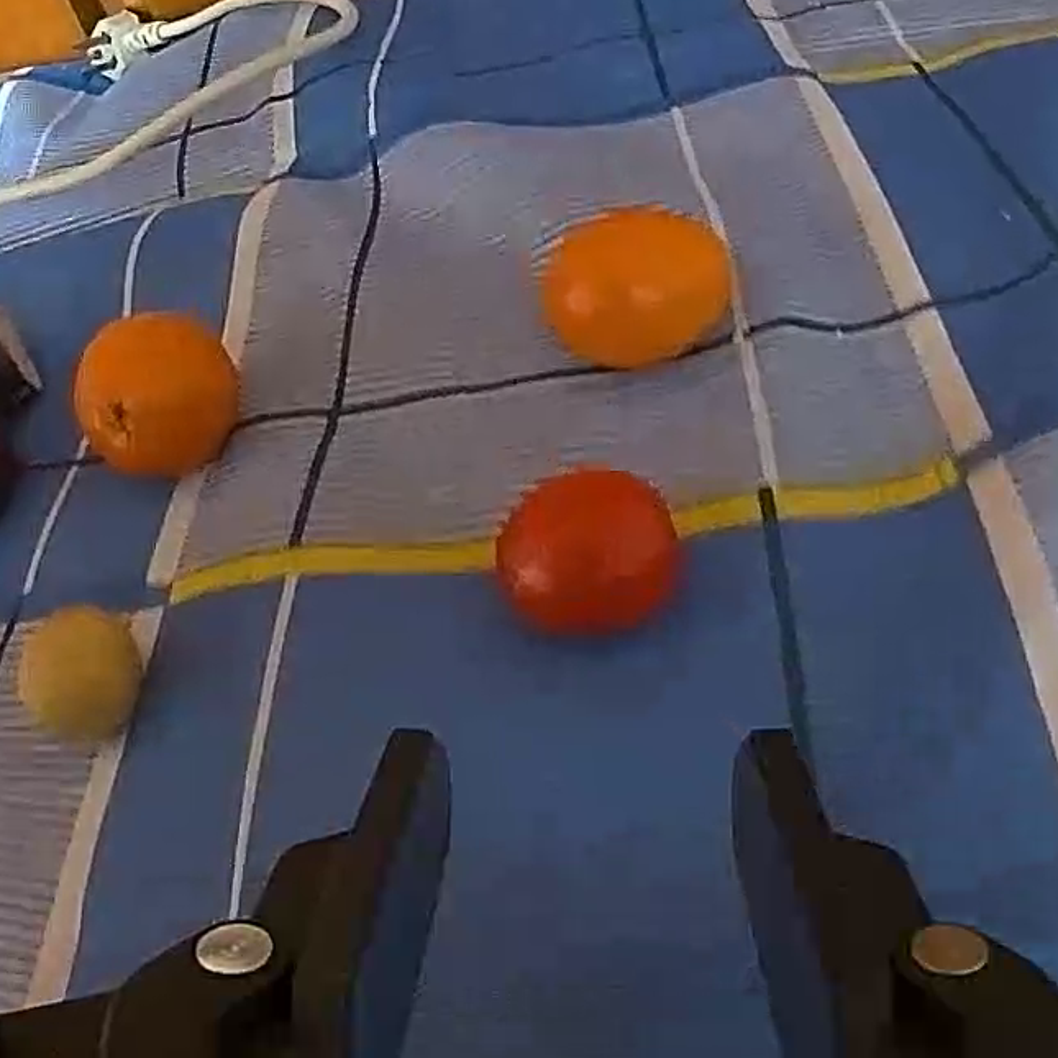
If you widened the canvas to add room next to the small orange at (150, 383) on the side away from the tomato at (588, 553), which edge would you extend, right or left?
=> left
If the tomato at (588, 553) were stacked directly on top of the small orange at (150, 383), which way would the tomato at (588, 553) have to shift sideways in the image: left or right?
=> left
